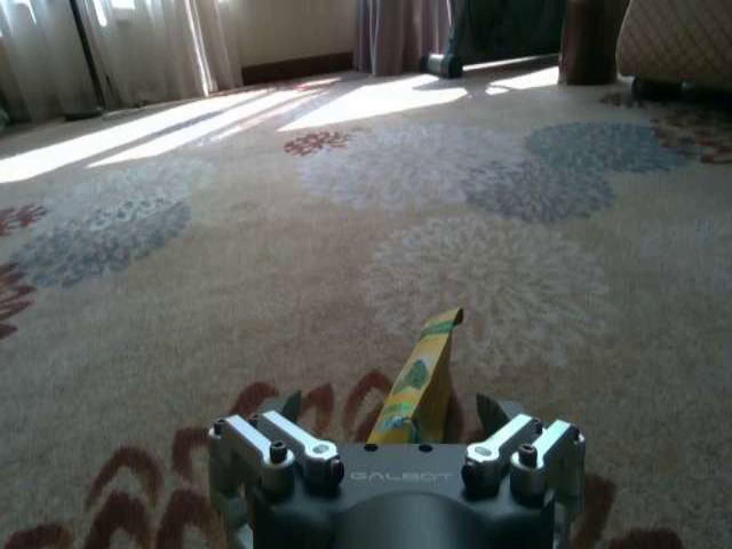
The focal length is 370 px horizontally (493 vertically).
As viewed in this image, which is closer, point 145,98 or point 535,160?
point 535,160

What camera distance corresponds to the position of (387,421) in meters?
0.293

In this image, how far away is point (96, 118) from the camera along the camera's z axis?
76.49 inches

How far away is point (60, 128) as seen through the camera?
6.005 feet

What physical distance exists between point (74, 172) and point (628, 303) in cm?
144.0

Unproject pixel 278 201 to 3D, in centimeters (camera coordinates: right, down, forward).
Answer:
(-19.6, -12.4, 79.2)

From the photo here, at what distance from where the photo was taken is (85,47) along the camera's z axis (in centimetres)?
201.7

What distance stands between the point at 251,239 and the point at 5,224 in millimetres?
645

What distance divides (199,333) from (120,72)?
230.7cm

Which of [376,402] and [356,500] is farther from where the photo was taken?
[376,402]

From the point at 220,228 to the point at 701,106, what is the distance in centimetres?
130.7

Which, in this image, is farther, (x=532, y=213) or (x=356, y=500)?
(x=532, y=213)

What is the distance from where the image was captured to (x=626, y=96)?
1226 mm

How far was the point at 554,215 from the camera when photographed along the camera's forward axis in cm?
63.3

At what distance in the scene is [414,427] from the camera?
283 mm

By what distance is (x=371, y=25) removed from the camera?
86.26 inches

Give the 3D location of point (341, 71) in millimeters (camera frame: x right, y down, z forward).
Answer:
(-206, -1095, 2607)

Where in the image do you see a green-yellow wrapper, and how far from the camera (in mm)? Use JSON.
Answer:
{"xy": [419, 383], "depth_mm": 307}
